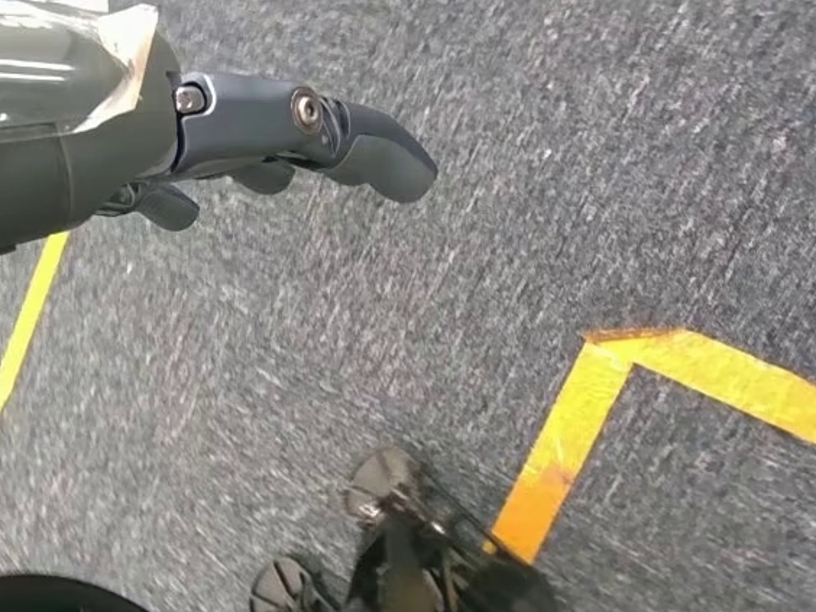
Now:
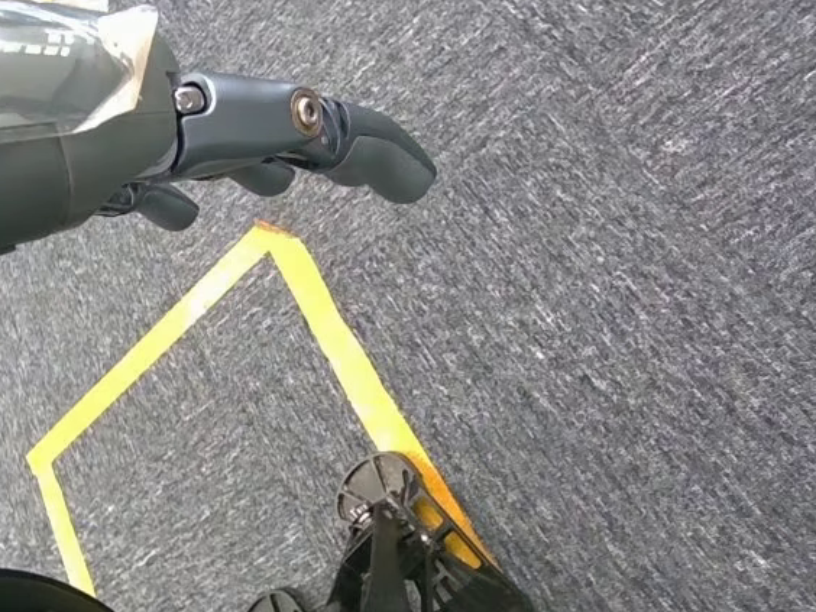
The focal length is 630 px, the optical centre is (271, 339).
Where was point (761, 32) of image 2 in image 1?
out of view
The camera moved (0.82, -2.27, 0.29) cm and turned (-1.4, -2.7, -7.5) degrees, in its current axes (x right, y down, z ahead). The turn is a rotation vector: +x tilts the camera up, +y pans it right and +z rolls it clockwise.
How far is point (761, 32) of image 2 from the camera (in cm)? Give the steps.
In image 1: out of view, so can't triangulate
Depth by eye ≈ 37.6 cm
